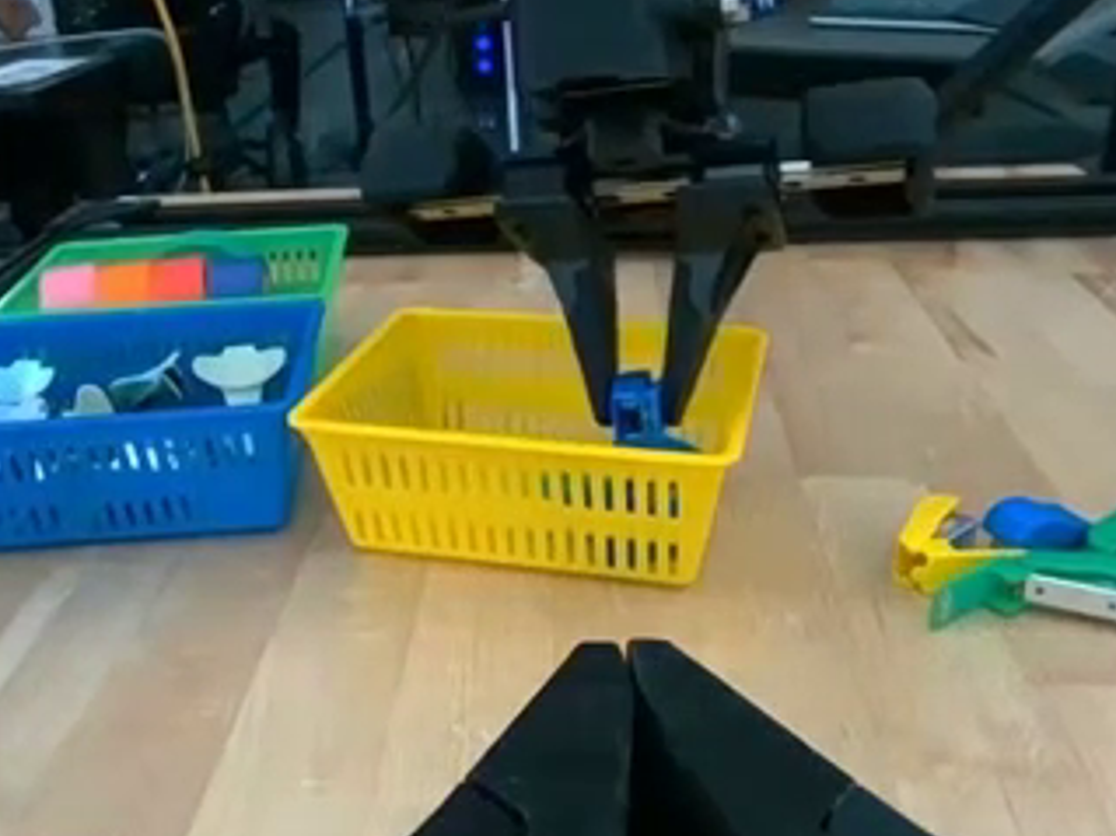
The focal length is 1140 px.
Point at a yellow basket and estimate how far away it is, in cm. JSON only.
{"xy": [474, 466], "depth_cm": 36.8}
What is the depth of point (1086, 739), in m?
0.306
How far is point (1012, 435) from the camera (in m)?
0.465
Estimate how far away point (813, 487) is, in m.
0.435
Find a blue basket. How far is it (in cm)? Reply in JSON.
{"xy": [187, 470], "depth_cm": 40.8}
